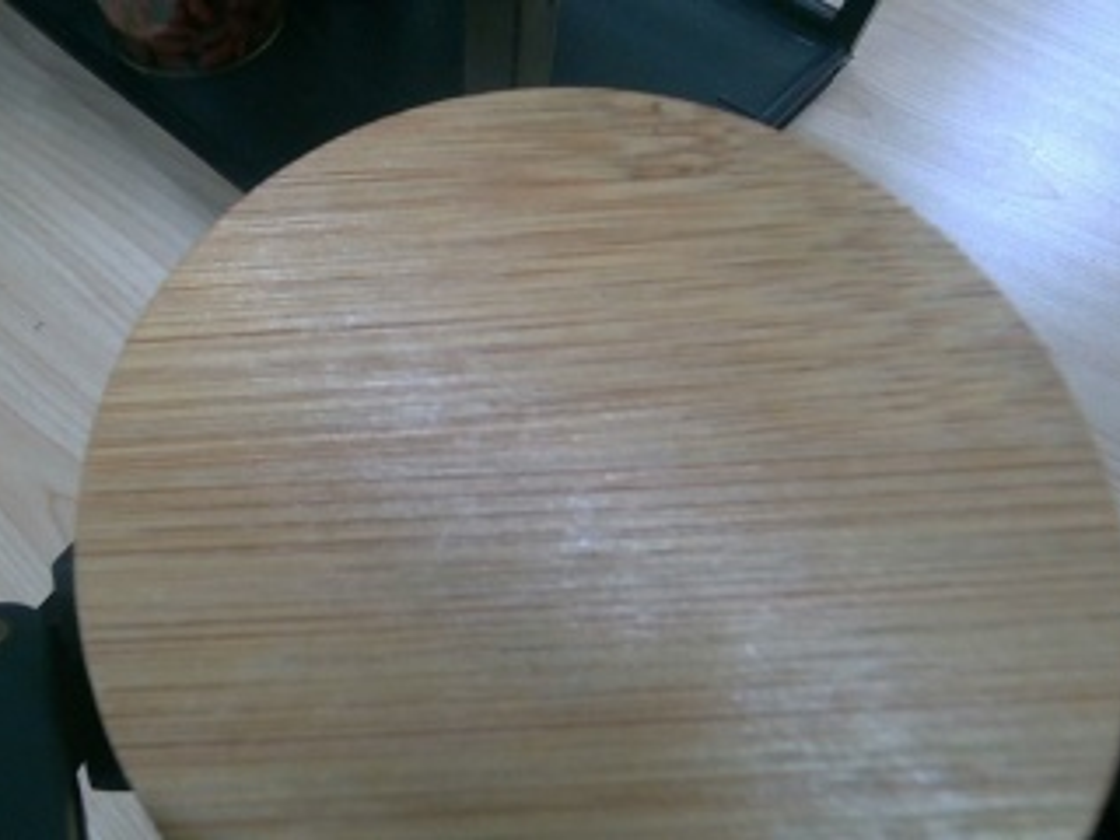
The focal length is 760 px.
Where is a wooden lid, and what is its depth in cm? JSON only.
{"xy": [603, 544], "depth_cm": 6.0}
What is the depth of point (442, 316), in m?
0.07
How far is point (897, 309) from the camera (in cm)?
6.5
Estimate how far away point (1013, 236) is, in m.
0.25
